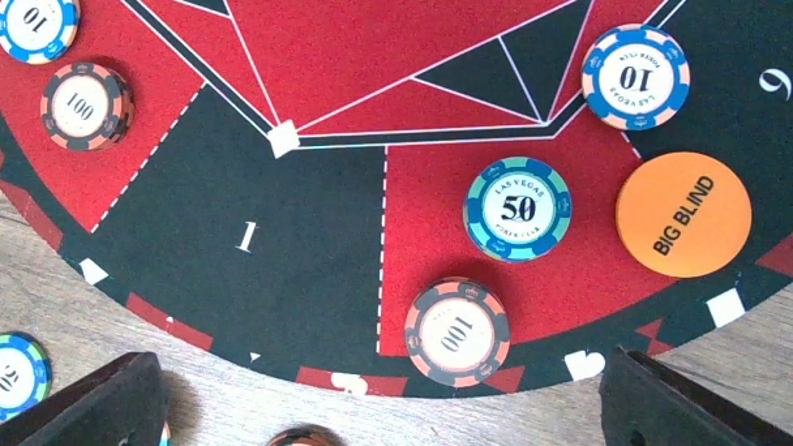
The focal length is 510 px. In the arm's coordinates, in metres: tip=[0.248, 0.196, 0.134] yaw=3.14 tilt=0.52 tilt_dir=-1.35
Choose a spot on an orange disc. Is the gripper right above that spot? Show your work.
Orange disc: pixel (684, 211)
Spot straight below the gripper: (414, 306)
Error right in the image: about 0.104 m
Error up in the image: about 0.036 m
Image right, in the arm's axes = (cos(yaw), sin(yaw)) = (cos(3.14), sin(3.14)) = (-1.000, 0.002)
Image up, in the arm's axes = (-sin(yaw), cos(yaw)) = (-0.002, -1.000)
Move = error right * image right + error up * image up = 0.104 * (-1.000, 0.002) + 0.036 * (-0.002, -1.000) = (-0.104, -0.036) m
Goal = tip + move = (0.248, 0.196) + (-0.104, -0.036) = (0.144, 0.160) m
Distance to move = sqrt((-0.104)^2 + (-0.036)^2) = 0.110 m
Lined up (within 0.02 m)? 0.110 >= 0.02, so no
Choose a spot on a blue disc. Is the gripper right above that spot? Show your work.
Blue disc: pixel (634, 71)
Spot straight below the gripper: (414, 306)
Error right in the image: about 0.086 m
Error up in the image: about 0.091 m
Image right, in the arm's axes = (cos(yaw), sin(yaw)) = (cos(3.14), sin(3.14)) = (-1.000, 0.002)
Image up, in the arm's axes = (-sin(yaw), cos(yaw)) = (-0.002, -1.000)
Move = error right * image right + error up * image up = 0.086 * (-1.000, 0.002) + 0.091 * (-0.002, -1.000) = (-0.086, -0.091) m
Goal = tip + move = (0.248, 0.196) + (-0.086, -0.091) = (0.162, 0.105) m
Distance to move = sqrt((-0.086)^2 + (-0.091)^2) = 0.125 m
Lined up (within 0.02 m)? 0.125 >= 0.02, so no
